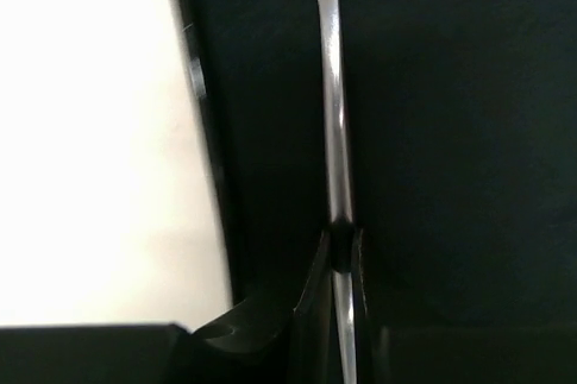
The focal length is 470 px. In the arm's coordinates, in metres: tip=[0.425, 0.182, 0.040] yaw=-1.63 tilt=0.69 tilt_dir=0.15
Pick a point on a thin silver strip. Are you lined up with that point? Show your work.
Thin silver strip: pixel (331, 69)
Spot straight below the gripper: (343, 240)
Offset right in the picture ≈ -0.001 m
Offset up in the picture ≈ 0.052 m
Picture right, in the arm's axes = (cos(yaw), sin(yaw)) = (cos(-1.63), sin(-1.63)) = (-0.059, -0.998)
Picture up, in the arm's axes = (-sin(yaw), cos(yaw)) = (0.998, -0.059)
Move = offset right × picture right + offset up × picture up = -0.001 × (-0.059, -0.998) + 0.052 × (0.998, -0.059) = (0.052, -0.002) m
Target = tip + move = (0.425, 0.182) + (0.052, -0.002) = (0.477, 0.180) m
Distance to move = √(0.052² + (-0.002)²) = 0.052 m
Lined up (within 0.02 m)? 0.052 ≥ 0.02, so no
